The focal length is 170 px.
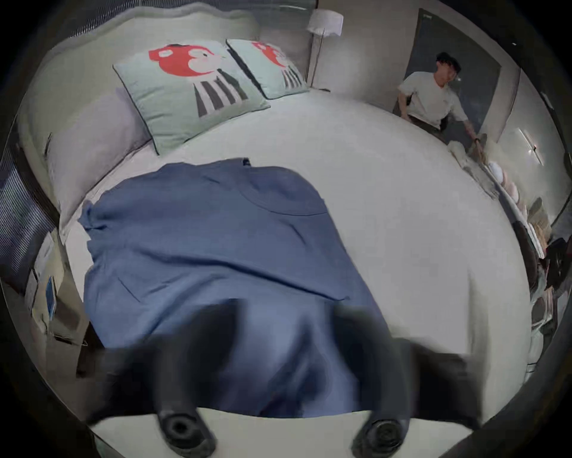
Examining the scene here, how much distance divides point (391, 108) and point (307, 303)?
9.196 feet

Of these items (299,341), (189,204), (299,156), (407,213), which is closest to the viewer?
(299,341)

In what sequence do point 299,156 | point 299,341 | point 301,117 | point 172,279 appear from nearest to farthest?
point 299,341
point 172,279
point 299,156
point 301,117

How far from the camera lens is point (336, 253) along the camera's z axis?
0.18 meters

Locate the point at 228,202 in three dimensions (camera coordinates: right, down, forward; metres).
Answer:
(-0.077, -0.035, 0.216)

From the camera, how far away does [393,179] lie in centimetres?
29.8

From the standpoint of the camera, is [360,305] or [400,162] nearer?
[360,305]

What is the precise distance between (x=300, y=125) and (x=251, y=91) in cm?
21.1

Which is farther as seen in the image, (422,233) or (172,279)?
(422,233)

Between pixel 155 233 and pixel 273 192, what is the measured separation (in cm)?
16.6

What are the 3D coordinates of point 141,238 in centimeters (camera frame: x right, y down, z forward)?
(-18.4, 1.3, 16.4)

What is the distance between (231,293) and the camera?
0.15 metres

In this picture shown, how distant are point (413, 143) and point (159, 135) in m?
0.83

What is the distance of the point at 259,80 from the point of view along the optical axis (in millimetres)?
547

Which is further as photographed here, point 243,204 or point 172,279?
point 243,204

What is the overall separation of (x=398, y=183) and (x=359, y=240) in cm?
19.3

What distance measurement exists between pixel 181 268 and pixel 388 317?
0.764ft

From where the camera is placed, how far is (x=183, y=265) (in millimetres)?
159

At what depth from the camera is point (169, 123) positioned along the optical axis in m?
0.28

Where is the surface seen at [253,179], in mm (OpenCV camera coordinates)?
(-49, -71, 236)

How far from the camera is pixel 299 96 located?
2.221ft

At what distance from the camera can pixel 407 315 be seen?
150 mm

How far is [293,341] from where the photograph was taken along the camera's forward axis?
120 millimetres
